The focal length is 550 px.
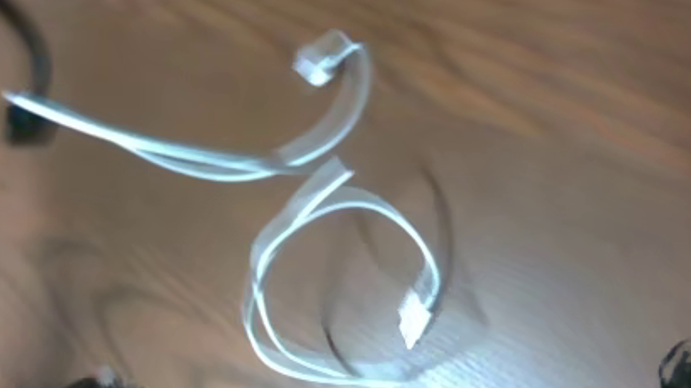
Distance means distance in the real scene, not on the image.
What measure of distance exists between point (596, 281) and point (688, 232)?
0.043 meters

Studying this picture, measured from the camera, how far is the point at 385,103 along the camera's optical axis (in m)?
0.305

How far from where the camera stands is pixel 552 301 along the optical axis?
0.247 metres

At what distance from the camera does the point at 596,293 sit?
23.8 centimetres

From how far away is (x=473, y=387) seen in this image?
26.1cm

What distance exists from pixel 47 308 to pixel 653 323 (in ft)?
1.429

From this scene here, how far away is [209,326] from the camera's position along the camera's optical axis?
0.355 m

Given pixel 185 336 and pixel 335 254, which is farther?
pixel 185 336

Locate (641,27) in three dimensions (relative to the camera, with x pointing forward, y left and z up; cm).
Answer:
(24.0, -13.3, 7.5)

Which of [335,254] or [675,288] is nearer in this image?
[675,288]

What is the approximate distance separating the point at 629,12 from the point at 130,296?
14.12 inches

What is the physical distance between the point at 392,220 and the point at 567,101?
106 mm

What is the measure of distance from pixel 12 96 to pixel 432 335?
441mm

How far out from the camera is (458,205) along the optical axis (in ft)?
0.907

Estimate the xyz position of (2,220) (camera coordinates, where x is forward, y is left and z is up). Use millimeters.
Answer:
(494, 303, -24)

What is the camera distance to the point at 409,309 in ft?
0.932

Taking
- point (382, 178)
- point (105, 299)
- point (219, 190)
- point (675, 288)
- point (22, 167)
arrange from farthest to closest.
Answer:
point (22, 167), point (105, 299), point (219, 190), point (382, 178), point (675, 288)

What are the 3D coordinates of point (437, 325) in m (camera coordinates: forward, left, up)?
(0.275, -0.048, -0.067)

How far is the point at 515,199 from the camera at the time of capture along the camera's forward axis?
0.262 metres

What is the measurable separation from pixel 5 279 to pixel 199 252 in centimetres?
23.1

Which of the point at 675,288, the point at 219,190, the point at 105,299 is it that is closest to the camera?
the point at 675,288

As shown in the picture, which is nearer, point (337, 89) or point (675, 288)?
point (675, 288)

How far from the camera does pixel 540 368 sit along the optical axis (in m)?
0.246
